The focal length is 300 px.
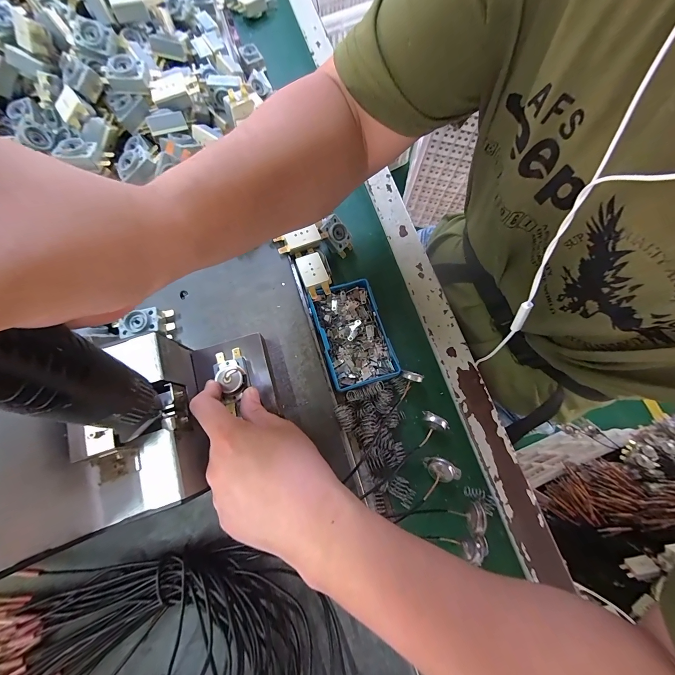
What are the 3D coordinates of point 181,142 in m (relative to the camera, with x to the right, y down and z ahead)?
(-0.166, -0.208, 0.325)

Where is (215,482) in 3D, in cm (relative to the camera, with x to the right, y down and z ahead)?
(-8.1, 9.7, 20.3)

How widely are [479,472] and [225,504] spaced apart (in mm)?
247

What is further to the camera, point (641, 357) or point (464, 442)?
point (464, 442)

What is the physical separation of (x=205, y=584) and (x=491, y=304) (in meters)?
0.609

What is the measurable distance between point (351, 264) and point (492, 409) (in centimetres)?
23.6

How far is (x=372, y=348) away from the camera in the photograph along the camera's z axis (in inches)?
13.27

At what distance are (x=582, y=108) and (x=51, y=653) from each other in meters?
0.526

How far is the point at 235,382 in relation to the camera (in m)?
0.265

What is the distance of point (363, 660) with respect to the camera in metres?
0.246

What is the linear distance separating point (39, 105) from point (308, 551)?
1.811ft

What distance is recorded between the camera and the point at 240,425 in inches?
8.36

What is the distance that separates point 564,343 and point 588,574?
26.83 inches

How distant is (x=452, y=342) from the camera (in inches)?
13.86

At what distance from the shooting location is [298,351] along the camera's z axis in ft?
1.030

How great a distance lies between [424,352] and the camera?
1.161 feet

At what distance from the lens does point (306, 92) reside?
22.5cm

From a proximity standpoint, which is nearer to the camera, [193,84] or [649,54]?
[649,54]

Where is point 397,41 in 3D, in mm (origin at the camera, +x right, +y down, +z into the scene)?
(39, -192, 198)

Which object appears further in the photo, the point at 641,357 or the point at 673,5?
the point at 641,357

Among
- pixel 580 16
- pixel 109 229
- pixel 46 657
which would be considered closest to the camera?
pixel 109 229

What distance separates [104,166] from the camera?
12.48 inches

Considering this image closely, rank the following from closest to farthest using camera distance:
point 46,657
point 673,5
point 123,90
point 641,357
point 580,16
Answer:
1. point 673,5
2. point 580,16
3. point 641,357
4. point 46,657
5. point 123,90
